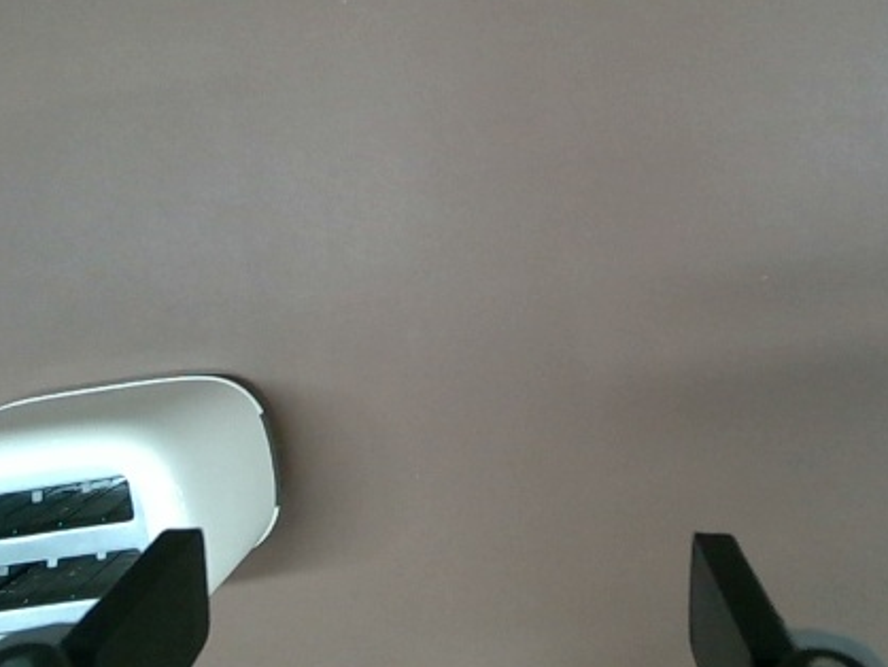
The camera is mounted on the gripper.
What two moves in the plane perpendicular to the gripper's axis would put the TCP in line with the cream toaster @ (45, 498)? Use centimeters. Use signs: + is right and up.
(-26.9, -10.7)
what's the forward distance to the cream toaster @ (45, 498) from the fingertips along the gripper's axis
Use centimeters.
32.9
